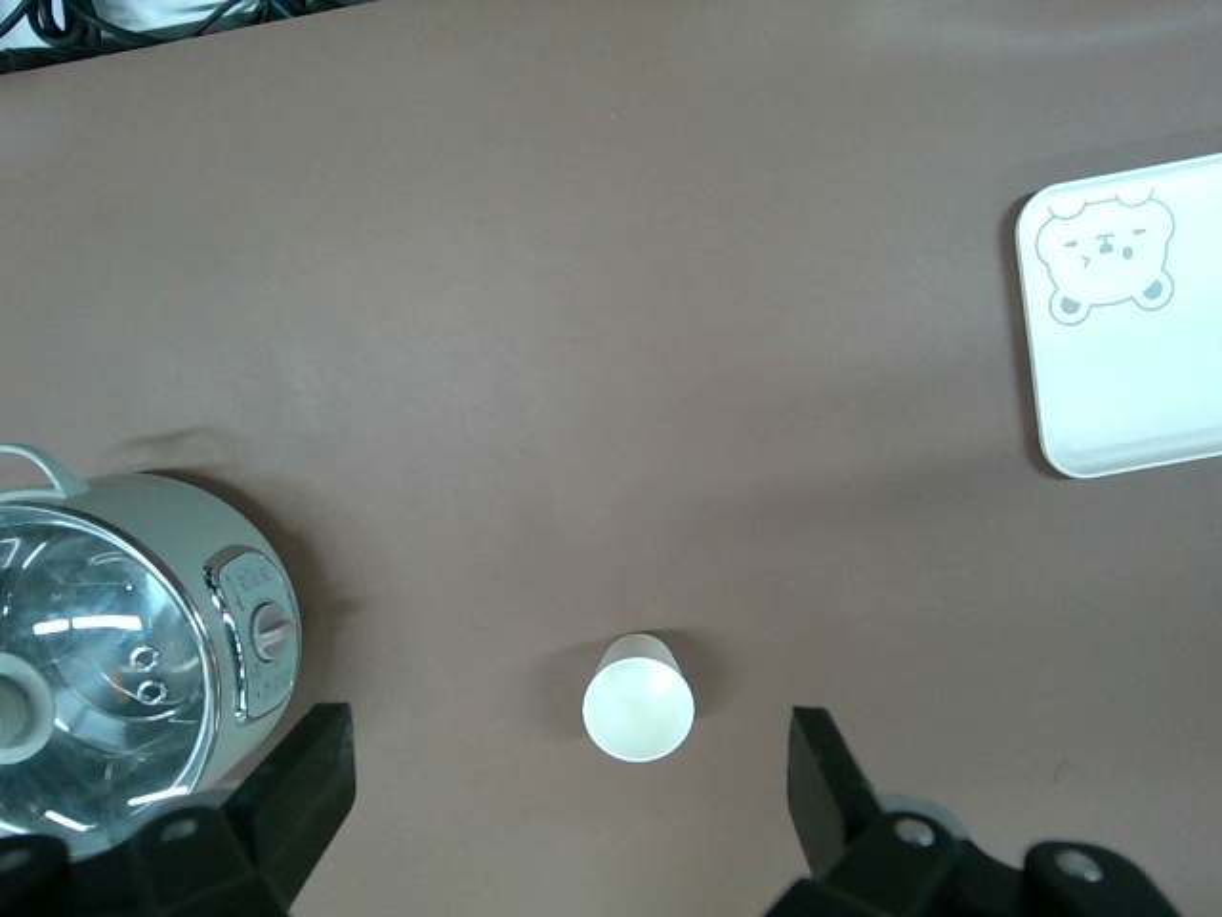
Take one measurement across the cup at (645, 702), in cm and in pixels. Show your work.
Actual size ≈ 7.2 cm
Edge pixels: (595, 677), (690, 726)
Size in the image = √((690 − 595)² + (726 − 677)²) = 107 px
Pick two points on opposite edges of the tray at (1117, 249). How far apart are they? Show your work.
Actual size ≈ 21.9 cm
Edge pixels: (1115, 175), (1151, 465)
Size in the image = √((1151 − 1115)² + (465 − 175)²) = 292 px
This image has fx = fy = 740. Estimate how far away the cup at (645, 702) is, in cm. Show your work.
Depth = focal length × actual size / size in the image = 740 × 7.2 / 107 = 49.8 cm
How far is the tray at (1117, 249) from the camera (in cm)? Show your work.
Depth = focal length × actual size / size in the image = 740 × 21.9 / 292 = 55.5 cm
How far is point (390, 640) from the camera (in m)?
0.60
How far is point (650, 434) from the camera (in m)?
0.58
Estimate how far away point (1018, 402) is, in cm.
56.7
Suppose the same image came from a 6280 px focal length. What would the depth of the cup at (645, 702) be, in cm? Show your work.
Depth = focal length × actual size / size in the image = 6280 × 7.2 / 107 = 422.6 cm
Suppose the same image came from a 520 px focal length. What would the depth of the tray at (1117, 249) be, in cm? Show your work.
Depth = focal length × actual size / size in the image = 520 × 21.9 / 292 = 39.0 cm
